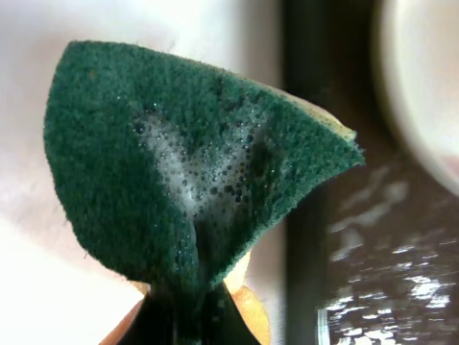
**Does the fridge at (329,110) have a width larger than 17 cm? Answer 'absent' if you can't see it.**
absent

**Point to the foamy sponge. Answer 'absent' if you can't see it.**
(170,163)

